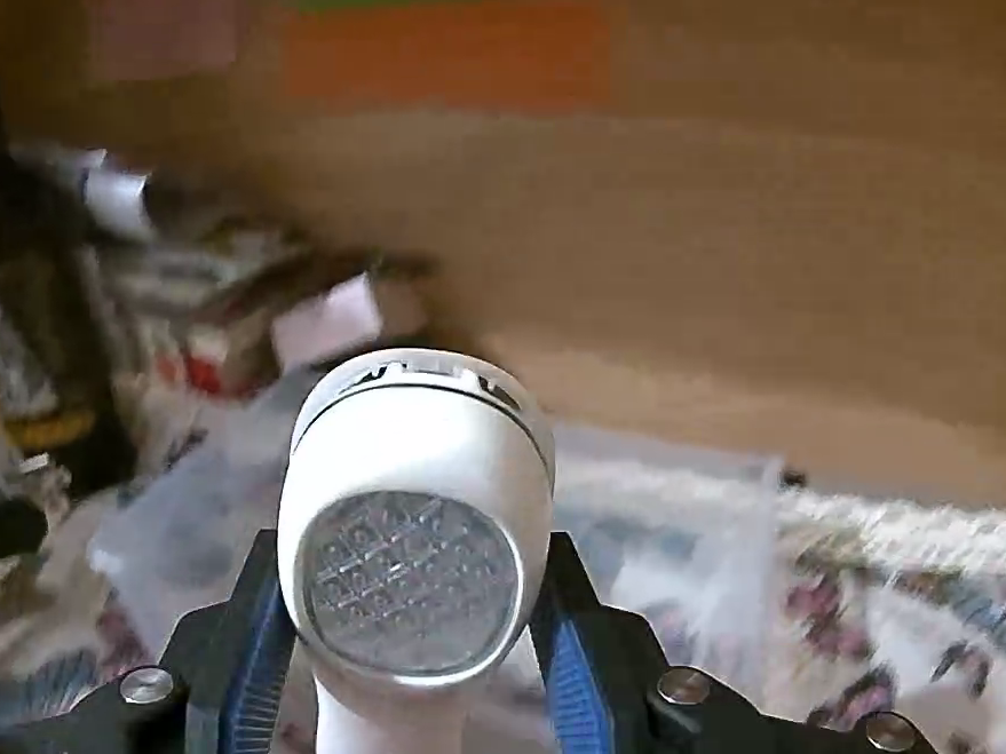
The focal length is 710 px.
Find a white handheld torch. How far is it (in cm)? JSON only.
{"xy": [417, 502], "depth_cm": 9.6}
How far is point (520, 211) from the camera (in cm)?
41.1
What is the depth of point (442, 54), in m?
0.381
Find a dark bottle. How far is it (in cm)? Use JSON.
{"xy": [41, 363], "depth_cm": 37.1}
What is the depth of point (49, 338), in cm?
37.0
